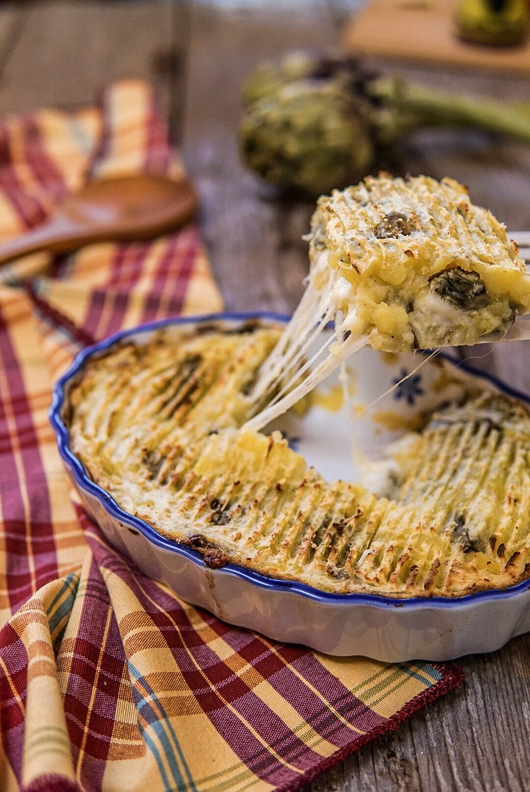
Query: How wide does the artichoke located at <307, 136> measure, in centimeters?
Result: 7.4 centimeters
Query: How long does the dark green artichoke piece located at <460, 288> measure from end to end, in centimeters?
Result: 2.3 centimeters
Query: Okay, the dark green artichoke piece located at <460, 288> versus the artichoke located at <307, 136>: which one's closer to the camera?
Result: the dark green artichoke piece
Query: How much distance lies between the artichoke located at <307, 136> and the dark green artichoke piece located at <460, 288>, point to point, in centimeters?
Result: 26.8 centimeters
